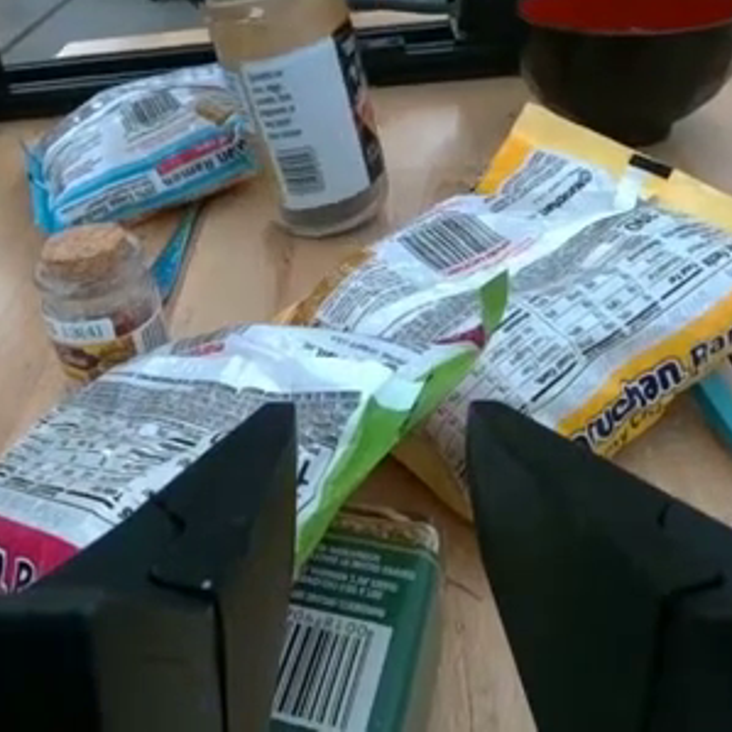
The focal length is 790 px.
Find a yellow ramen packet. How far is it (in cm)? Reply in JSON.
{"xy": [654, 268], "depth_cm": 23.1}
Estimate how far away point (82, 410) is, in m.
0.217
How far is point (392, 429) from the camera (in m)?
0.153
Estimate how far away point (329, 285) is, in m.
0.264
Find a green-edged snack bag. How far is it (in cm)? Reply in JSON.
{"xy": [138, 424], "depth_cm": 19.0}
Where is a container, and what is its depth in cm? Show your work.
Position in the image: (280, 23)
Edge pixels: (247, 107), (364, 81)
Span in the image = √((364 - 247)² + (107 - 81)²) = 120 px
Physical span ≈ 5.1 cm
Depth = focal length × physical span / span in the image = 790 × 5.1 / 120 = 33.6 cm
